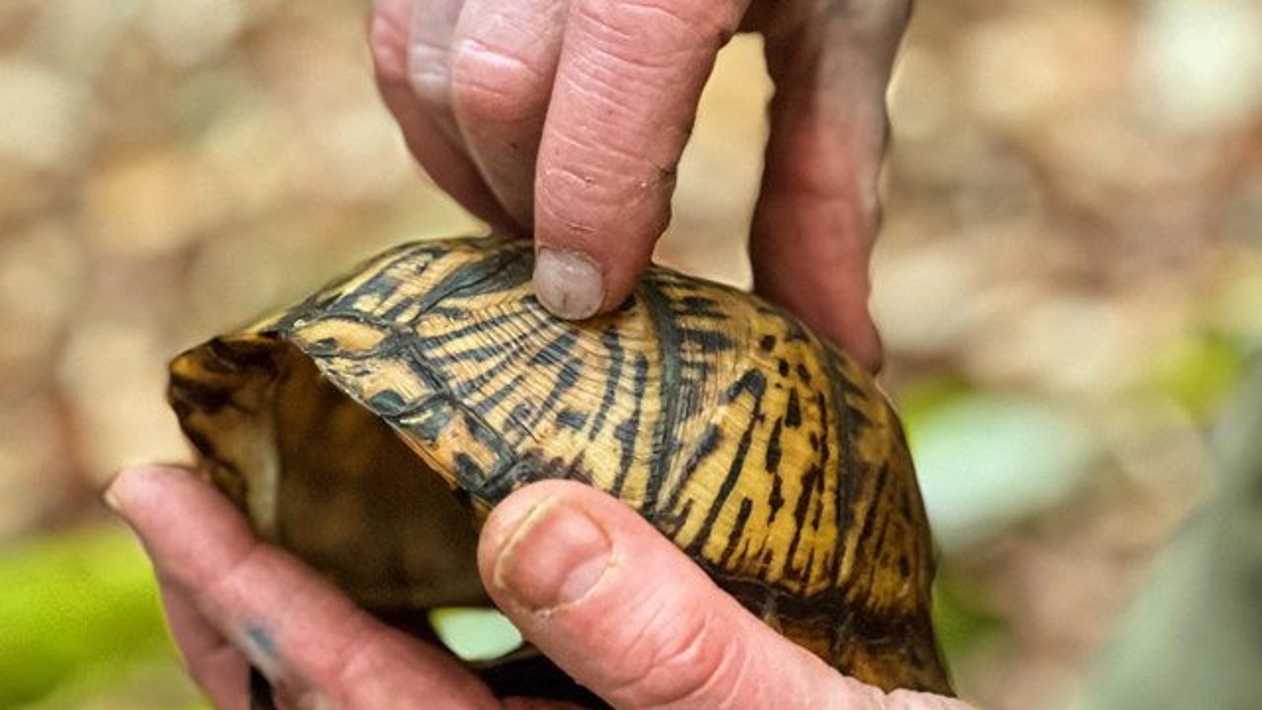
| depth of the turtle shell at (590, 411) | 37 centimeters |
